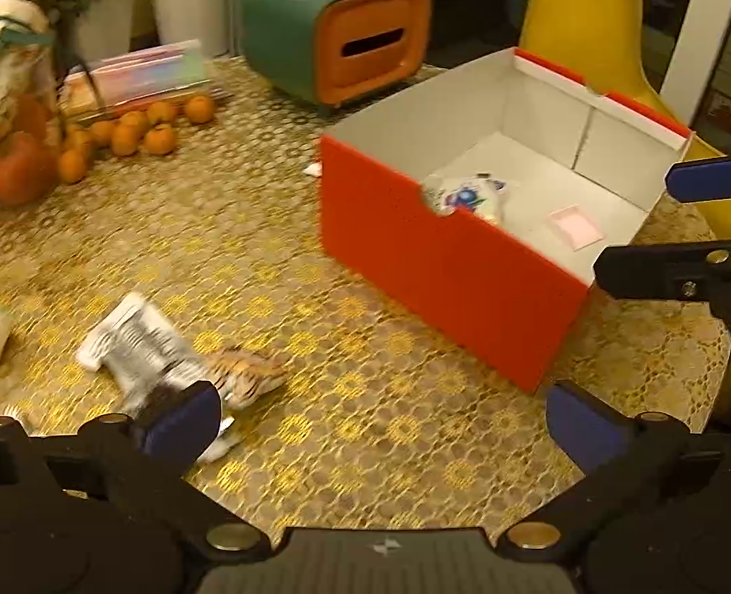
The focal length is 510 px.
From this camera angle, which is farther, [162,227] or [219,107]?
[219,107]

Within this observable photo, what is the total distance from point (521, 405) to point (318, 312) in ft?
0.52

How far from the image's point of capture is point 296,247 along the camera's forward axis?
415 millimetres

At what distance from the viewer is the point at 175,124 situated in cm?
53.8

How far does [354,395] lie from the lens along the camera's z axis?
1.080 ft

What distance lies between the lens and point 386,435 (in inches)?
12.26

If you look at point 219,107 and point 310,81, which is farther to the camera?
point 219,107

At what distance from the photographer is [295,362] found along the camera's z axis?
344mm

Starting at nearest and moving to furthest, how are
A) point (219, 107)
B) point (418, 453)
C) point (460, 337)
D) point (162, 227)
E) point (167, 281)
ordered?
point (418, 453) < point (460, 337) < point (167, 281) < point (162, 227) < point (219, 107)

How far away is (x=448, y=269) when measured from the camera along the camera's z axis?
1.056 feet

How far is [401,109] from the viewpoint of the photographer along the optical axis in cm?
39.0

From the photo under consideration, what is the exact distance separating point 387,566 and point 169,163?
1.667 ft

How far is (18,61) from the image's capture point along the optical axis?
374mm

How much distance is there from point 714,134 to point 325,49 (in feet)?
6.27

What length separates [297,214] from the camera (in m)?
0.44

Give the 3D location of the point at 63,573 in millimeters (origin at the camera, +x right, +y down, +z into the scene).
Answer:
(-37, 35, 48)

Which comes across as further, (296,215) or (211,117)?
(211,117)

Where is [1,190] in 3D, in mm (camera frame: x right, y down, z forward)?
(-358, -97, 402)

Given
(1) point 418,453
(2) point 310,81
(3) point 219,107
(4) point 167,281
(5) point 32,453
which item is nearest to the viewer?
(5) point 32,453

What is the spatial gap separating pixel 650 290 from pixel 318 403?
0.23 metres

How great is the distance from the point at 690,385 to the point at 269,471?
1.032 ft

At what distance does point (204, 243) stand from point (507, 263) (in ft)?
0.83

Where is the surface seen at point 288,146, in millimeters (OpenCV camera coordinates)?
(-81, -155, 512)
